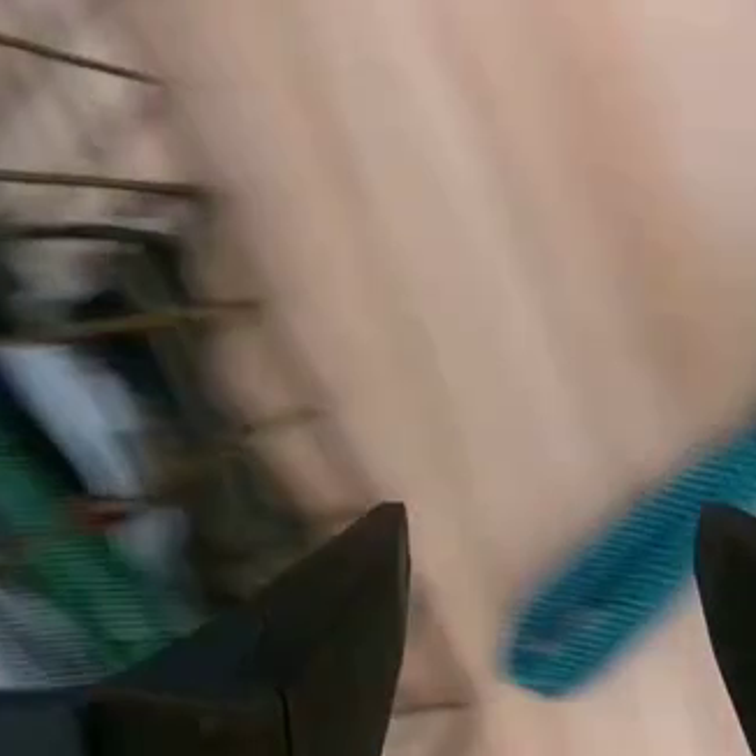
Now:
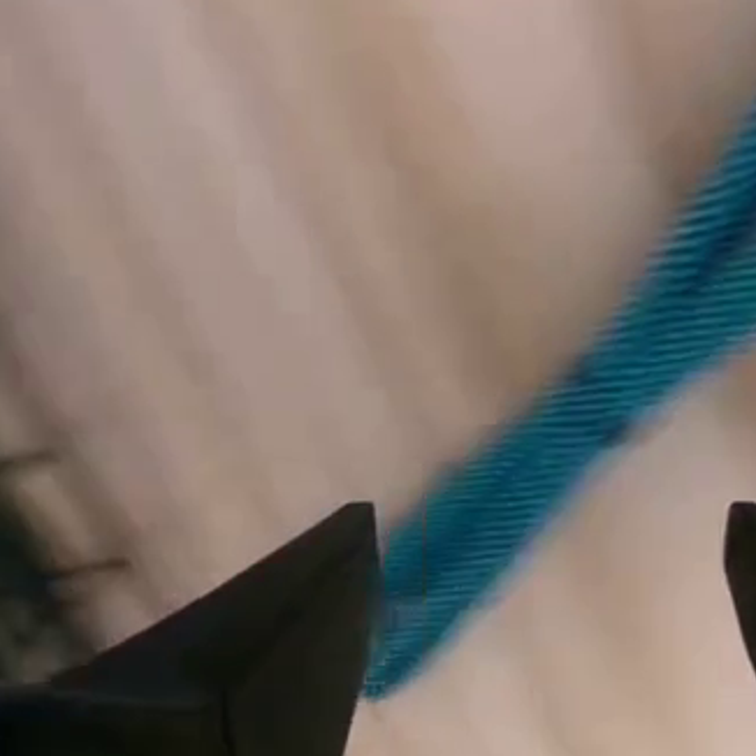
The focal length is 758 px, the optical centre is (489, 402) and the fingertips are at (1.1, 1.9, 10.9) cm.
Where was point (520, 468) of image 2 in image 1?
[704, 496]
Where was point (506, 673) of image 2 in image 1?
[670, 681]
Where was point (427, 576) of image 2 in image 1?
[604, 590]
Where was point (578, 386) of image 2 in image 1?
out of view
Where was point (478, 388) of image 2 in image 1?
[671, 421]
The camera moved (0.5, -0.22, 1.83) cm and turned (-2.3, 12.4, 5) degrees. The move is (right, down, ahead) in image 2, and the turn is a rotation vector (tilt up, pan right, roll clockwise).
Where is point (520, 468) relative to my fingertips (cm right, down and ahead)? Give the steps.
Same point in image 1: (704, 496)
Lens distortion: small
With the camera's turn undone = (704, 496) rotated by (2.3, -12.4, -5) degrees = (540, 451)
Parallax in x = 540 - 520 = 20 px
Pixels from centre = 540 - 489 = 51 px
Depth = (focal length · move right - pixels from centre · move ahead) / parallax = (758 · 0.5 - 51 · 1.83) / 20 = (379 - 93.33) / 20 = 285.67 / 20 = 14.3 cm
Right of the camera = (x - centre x) · depth / focal length = (520 - 489) · 14.3 / 758 = 0.6 cm
Down from the camera = (y - centre y) · depth / focal length = (468 - 402) · 14.3 / 758 = 1.2 cm
Offset = (right, down, depth) - fingertips = (0.6, 1.2, 14.3) - (1.1, 1.9, 10.9) = (-0.5, -0.7, 3.4) cm
Is that point where the fingertips would close? no
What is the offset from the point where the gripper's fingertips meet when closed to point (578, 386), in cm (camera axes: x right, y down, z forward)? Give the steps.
Same point in image 1: out of view, so can't triangulate
Estimated depth ≈ 12.6 cm
Right of the camera = (x - centre x) · depth / focal length = (578 - 489) · 12.6 / 758 = 1.5 cm
Down from the camera = (y - centre y) · depth / focal length = (386 - 402) · 12.6 / 758 = -0.3 cm
Offset = (right, down, depth) - fingertips = (1.5, -0.3, 12.6) - (1.1, 1.9, 10.9) = (0.4, -2.2, 1.7) cm
Is that point where the fingertips would close? no
